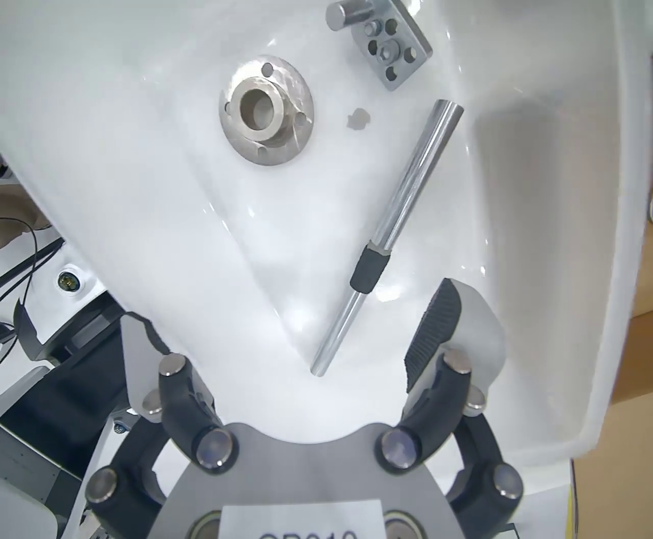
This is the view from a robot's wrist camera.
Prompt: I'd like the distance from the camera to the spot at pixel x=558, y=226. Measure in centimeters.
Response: 16.4

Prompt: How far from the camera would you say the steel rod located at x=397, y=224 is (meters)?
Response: 0.160

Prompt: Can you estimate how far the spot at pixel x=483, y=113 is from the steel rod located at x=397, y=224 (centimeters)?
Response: 8.3

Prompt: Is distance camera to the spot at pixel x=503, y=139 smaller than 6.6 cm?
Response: no

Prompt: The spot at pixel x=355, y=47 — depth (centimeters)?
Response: 12.9

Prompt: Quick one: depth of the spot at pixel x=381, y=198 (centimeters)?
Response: 16.6

